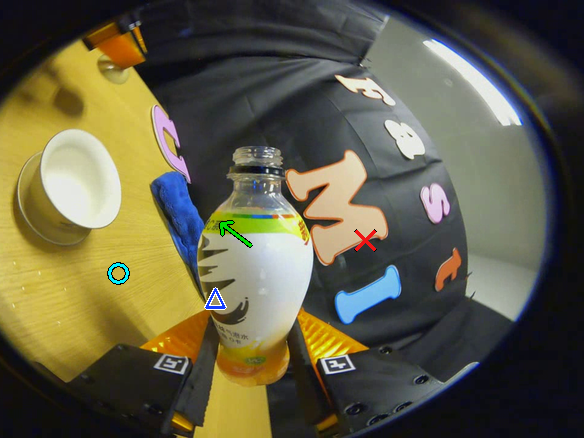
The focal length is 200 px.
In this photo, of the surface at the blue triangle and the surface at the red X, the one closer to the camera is the surface at the blue triangle.
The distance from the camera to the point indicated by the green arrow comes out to 78 millimetres.
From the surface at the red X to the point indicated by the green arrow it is 679 millimetres.
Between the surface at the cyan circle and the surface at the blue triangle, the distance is 224 millimetres.
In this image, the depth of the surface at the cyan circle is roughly 177 millimetres.
